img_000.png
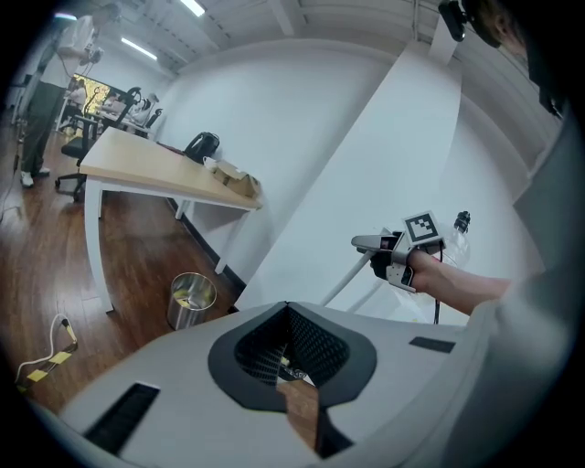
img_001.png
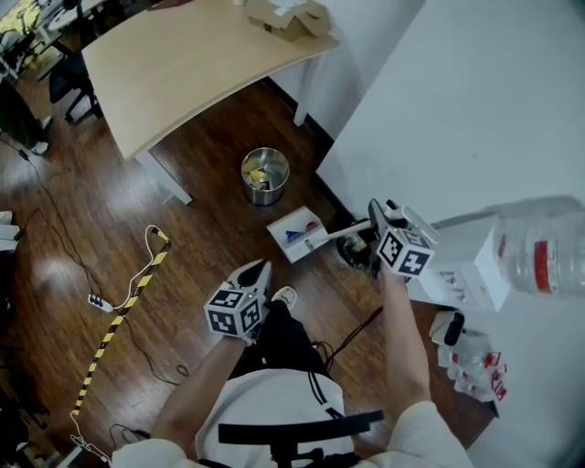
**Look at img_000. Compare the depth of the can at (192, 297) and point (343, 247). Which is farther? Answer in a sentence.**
The can at (192, 297) is deeper.

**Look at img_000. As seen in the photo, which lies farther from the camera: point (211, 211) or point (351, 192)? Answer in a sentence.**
Point (211, 211) is further.

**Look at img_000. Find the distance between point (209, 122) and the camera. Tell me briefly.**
Around 51.2 inches.

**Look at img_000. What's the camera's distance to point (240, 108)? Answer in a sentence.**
Its depth is about 44.6 inches.

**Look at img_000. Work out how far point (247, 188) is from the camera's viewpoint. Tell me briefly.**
36.5 inches or so.

